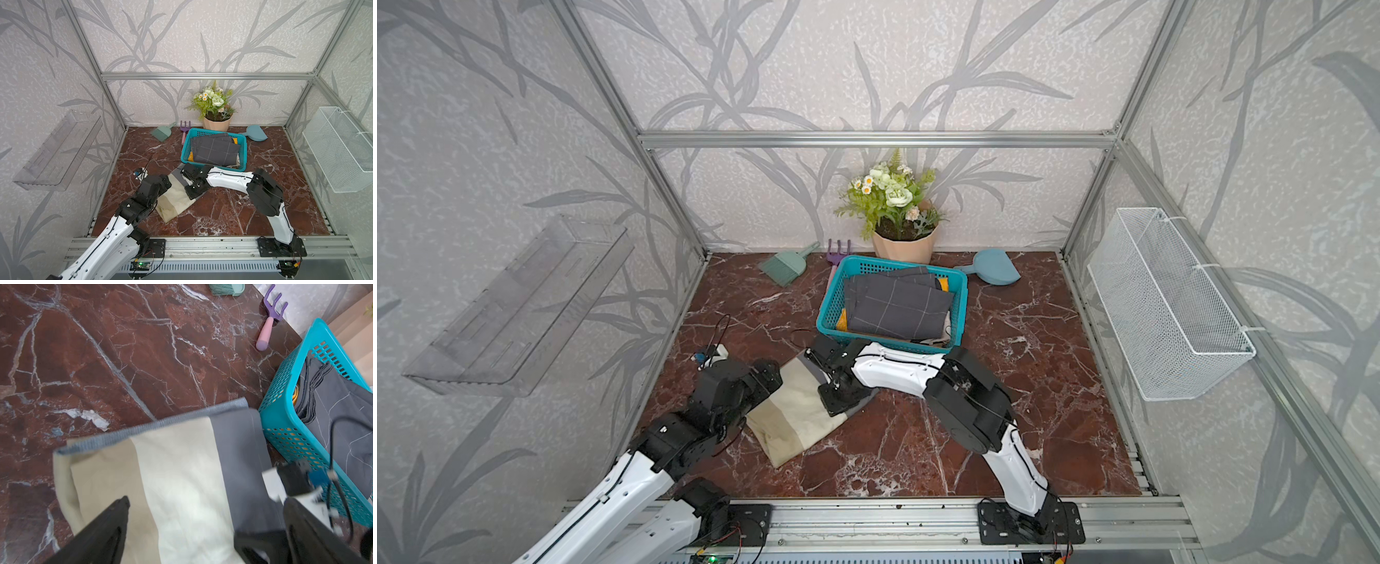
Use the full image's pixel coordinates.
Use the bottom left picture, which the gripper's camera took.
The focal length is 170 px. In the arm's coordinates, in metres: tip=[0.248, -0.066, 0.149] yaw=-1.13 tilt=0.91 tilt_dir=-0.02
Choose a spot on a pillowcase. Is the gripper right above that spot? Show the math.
Pillowcase: at (177, 470)
Spot straight below the gripper: (149, 487)
Offset right in the picture: about 0.033 m
Offset up in the picture: about 0.019 m
Picture right, in the arm's axes = (cos(yaw), sin(yaw)) = (cos(-1.13), sin(-1.13)) = (0.427, -0.904)
Picture up, in the arm's axes = (-sin(yaw), cos(yaw)) = (0.904, 0.427)
Move = offset right * picture right + offset up * picture up = 0.033 * (0.427, -0.904) + 0.019 * (0.904, 0.427) = (0.031, -0.022) m
Target = tip + move = (0.248, -0.066) + (0.031, -0.022) = (0.279, -0.088) m
Distance to move = sqrt(0.031^2 + (-0.022)^2) = 0.038 m
Lined up (within 0.02 m)? 0.038 >= 0.02, so no
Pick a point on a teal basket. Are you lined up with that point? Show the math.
Teal basket: at (279, 405)
Spot straight below the gripper: (149, 487)
Offset right in the picture: about 0.160 m
Offset up in the picture: about 0.103 m
Picture right, in the arm's axes = (cos(yaw), sin(yaw)) = (cos(-1.13), sin(-1.13)) = (0.427, -0.904)
Picture up, in the arm's axes = (-sin(yaw), cos(yaw)) = (0.904, 0.427)
Move = offset right * picture right + offset up * picture up = 0.160 * (0.427, -0.904) + 0.103 * (0.904, 0.427) = (0.161, -0.101) m
Target = tip + move = (0.248, -0.066) + (0.161, -0.101) = (0.409, -0.167) m
Distance to move = sqrt(0.161^2 + (-0.101)^2) = 0.190 m
Lined up (within 0.02 m)? 0.190 >= 0.02, so no
